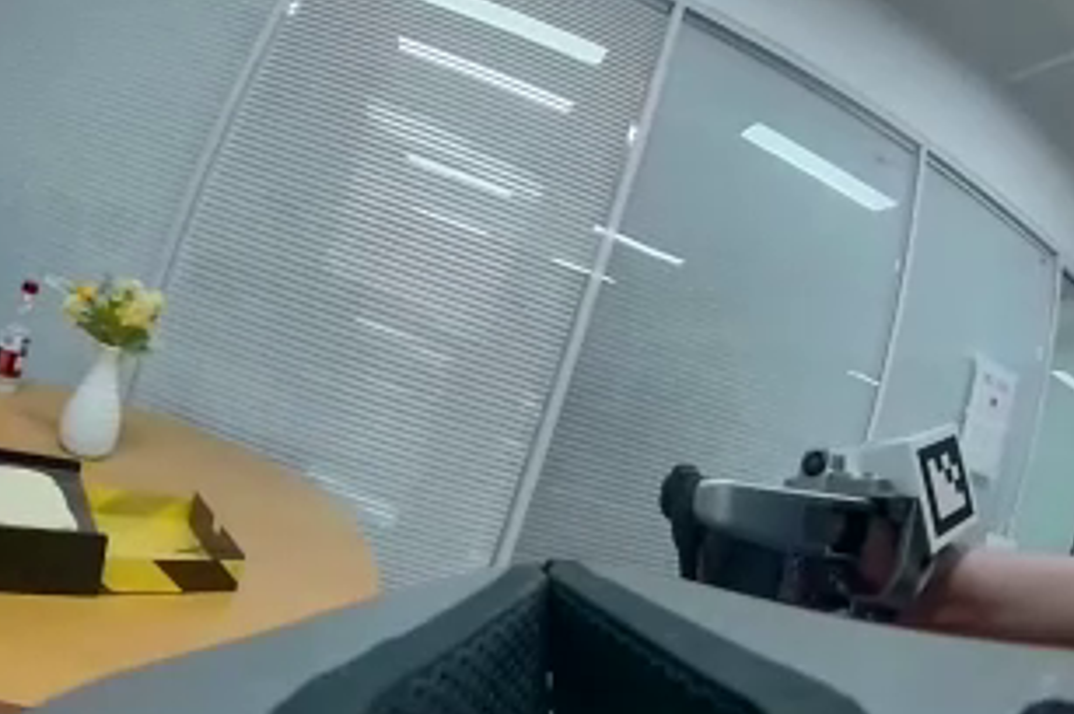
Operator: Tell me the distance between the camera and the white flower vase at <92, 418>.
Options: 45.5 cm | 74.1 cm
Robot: 74.1 cm
